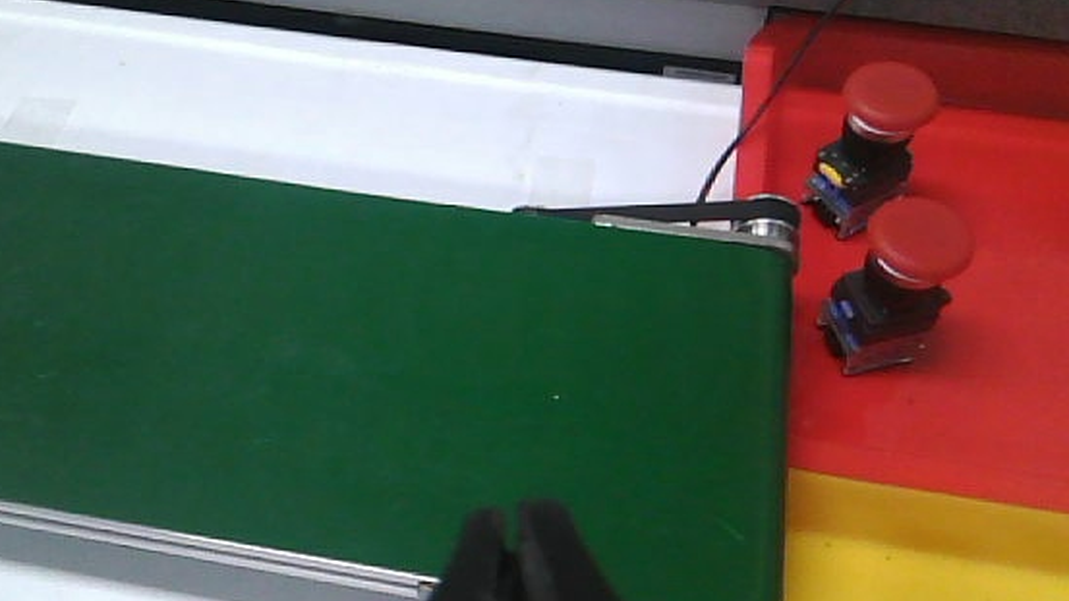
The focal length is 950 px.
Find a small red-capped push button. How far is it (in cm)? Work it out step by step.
Location: (892, 97)
Opposite edges: (845, 102), (938, 102)
Size in pixels = 938 - 845 = 93 px
True size ≈ 3.7 cm
Distance = focal length * true size / size in pixels = 950 * 3.7 / 93 = 37.8 cm
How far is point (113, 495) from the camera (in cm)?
31.2
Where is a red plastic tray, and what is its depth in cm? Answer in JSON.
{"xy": [1011, 412], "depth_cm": 39.8}
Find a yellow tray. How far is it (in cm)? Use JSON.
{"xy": [880, 555], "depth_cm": 36.6}
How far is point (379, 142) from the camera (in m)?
0.490
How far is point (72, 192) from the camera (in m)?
0.384
